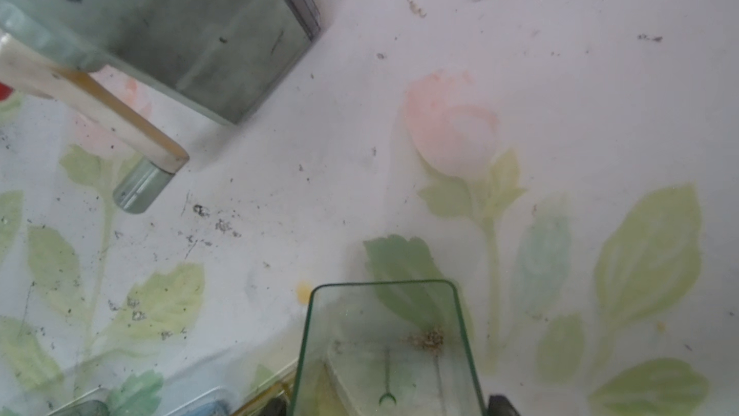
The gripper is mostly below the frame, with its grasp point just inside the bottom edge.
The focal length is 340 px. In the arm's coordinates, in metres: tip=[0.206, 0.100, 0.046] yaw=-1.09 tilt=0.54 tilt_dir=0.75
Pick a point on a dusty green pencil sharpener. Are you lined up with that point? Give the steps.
Dusty green pencil sharpener: at (131, 0)
Spot straight below the gripper: (404, 357)
Gap right in the image ≈ -0.060 m
Gap up in the image ≈ 0.098 m
Image right, in the arm's axes = (cos(yaw), sin(yaw)) = (cos(-1.09), sin(-1.09)) = (0.462, -0.887)
Image up, in the arm's axes = (-sin(yaw), cos(yaw)) = (0.887, 0.462)
Move = gap right × image right + gap up × image up = -0.060 × (0.462, -0.887) + 0.098 × (0.887, 0.462) = (0.059, 0.098) m
Target = tip + move = (0.206, 0.100) + (0.059, 0.098) = (0.265, 0.198) m
Distance to move = √(0.059² + 0.098²) = 0.114 m
Lined up (within 0.02 m)? 0.114 ≥ 0.02, so no
